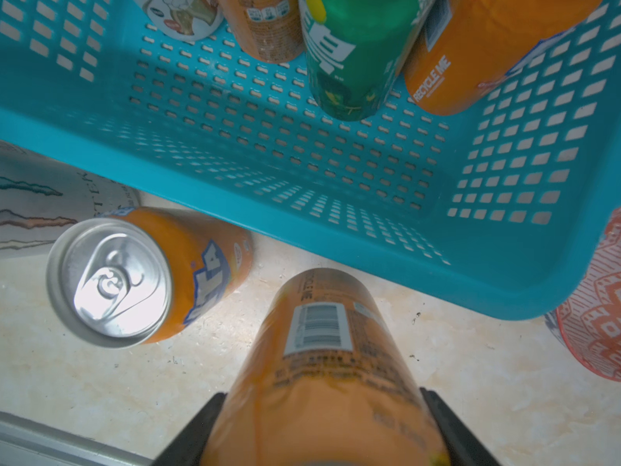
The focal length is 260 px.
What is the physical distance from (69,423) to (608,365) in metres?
0.454

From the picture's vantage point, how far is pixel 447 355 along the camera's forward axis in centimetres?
22.0

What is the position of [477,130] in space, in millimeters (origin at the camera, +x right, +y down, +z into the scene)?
(128, -73, 195)

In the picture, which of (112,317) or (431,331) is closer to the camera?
(112,317)

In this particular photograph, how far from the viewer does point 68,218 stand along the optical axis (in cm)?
16.6

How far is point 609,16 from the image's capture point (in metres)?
0.128

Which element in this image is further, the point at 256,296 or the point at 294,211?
the point at 256,296

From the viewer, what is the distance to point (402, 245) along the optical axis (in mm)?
135

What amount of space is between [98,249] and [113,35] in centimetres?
17.8

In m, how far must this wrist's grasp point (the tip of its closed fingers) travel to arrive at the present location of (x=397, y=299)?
0.147

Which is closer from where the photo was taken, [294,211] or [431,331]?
[294,211]

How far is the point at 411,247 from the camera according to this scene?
5.56 inches

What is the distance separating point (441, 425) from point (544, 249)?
107mm

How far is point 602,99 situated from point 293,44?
180 mm

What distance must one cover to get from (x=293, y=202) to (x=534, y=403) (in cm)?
27.6

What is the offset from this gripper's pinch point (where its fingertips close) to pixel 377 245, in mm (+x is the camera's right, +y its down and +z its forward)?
(26, -50, 30)

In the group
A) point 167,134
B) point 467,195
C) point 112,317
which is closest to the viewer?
point 112,317

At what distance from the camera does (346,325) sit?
0.081 metres

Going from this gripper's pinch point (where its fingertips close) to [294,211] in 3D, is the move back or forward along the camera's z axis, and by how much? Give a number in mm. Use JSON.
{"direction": "forward", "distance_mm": 32}

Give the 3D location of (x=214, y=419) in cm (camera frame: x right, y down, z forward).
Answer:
(-2.4, 4.5, 6.6)

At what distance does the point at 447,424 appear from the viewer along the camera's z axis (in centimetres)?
6.5

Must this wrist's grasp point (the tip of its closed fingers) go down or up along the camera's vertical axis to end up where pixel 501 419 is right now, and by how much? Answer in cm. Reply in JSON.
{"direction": "down", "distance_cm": 10.4}

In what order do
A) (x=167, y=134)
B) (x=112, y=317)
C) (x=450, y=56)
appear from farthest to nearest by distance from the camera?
1. (x=167, y=134)
2. (x=450, y=56)
3. (x=112, y=317)

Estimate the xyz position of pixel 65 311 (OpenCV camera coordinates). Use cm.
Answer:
(-10.5, 3.2, 11.7)

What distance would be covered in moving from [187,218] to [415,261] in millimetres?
120

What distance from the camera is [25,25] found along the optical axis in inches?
6.57

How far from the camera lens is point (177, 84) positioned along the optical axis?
0.221 metres
